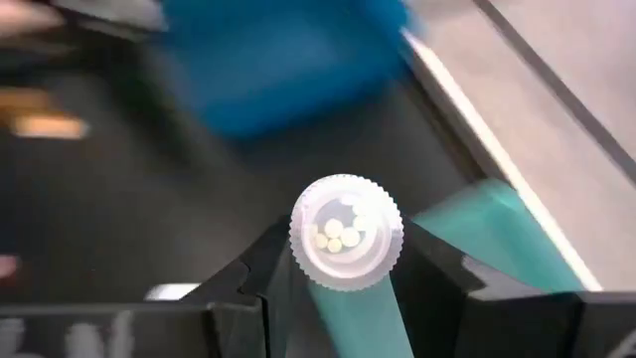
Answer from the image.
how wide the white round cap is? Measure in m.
Something like 0.032 metres.
